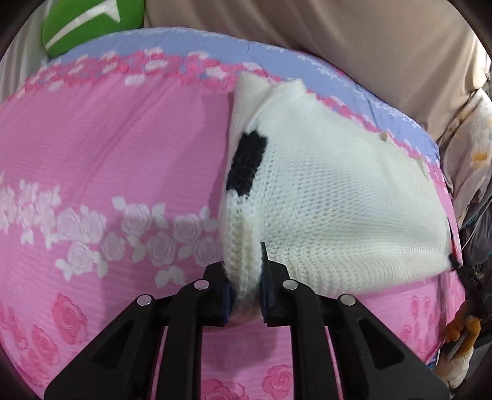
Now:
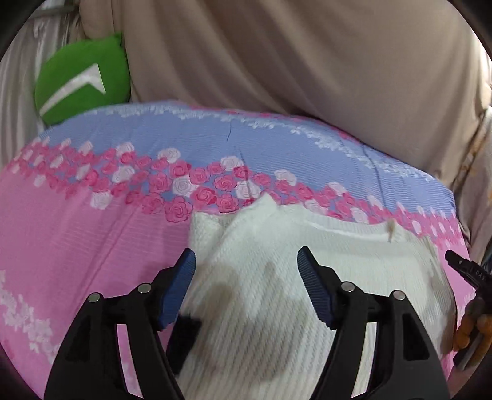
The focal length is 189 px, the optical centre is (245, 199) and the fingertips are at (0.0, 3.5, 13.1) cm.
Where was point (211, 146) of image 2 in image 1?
[233, 54]
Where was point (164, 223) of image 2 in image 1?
[203, 91]
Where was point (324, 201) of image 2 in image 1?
[329, 104]
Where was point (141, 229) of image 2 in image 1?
[181, 93]
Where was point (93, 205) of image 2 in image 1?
[127, 82]
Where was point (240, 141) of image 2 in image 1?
[256, 55]
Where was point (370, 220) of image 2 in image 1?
[366, 127]
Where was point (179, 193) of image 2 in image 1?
[213, 75]
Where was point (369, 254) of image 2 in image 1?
[370, 142]
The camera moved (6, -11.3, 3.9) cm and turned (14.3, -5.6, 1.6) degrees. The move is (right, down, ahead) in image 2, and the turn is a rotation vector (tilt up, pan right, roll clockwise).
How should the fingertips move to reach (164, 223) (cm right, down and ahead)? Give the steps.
Same point in image 1: (203, 91)
Lens distortion: too large to triangulate
Depth by eye ≈ 20.8 cm
Right of the camera ≈ -9.5 cm
Down from the camera ≈ 2.8 cm
From the fingertips = (right, down, depth) − fingertips = (-9.5, 2.8, 20.8) − (0.0, 3.5, 13.1) = (-9.5, -0.7, 7.7) cm
Between the fingers? no
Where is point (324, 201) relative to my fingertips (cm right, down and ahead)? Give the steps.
Same point in image 1: (329, 104)
Lens distortion: too large to triangulate
Depth by eye ≈ 28.3 cm
Right of the camera ≈ 12.7 cm
Down from the camera ≈ 0.3 cm
From the fingertips = (right, down, depth) − fingertips = (12.7, 0.3, 28.3) − (0.0, 3.5, 13.1) = (12.7, -3.2, 15.2) cm
Between the fingers? no
